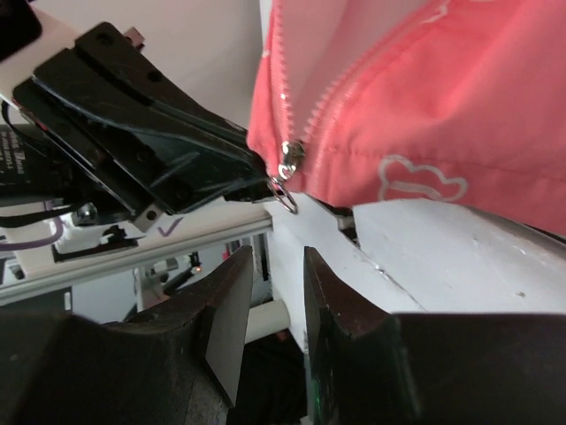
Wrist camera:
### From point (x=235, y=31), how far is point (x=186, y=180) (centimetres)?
approximately 59.5 cm

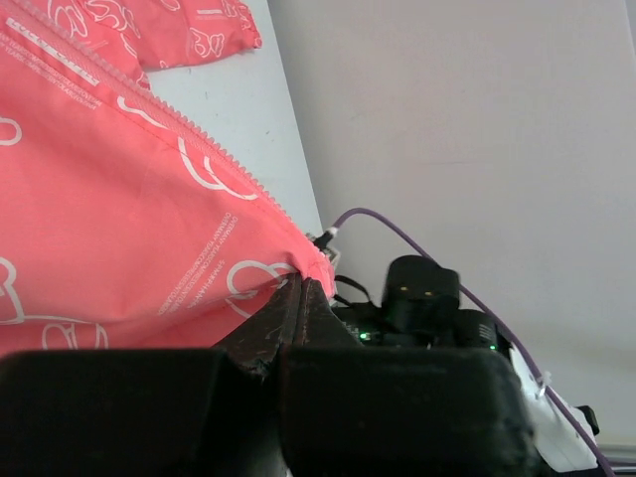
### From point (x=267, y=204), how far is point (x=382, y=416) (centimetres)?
approximately 12.4 cm

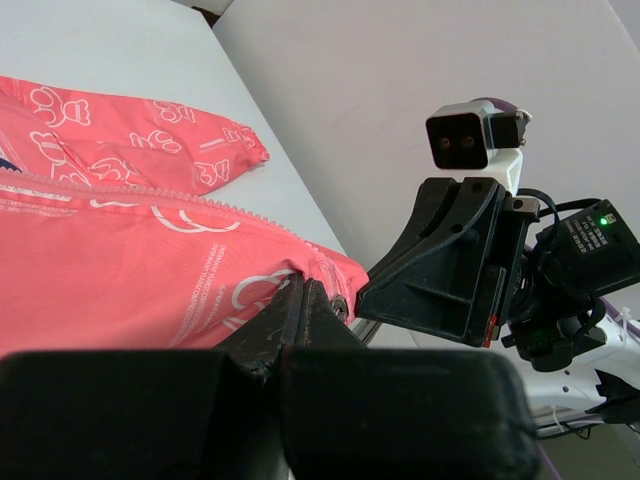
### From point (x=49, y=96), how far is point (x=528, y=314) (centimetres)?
approximately 49.8 cm

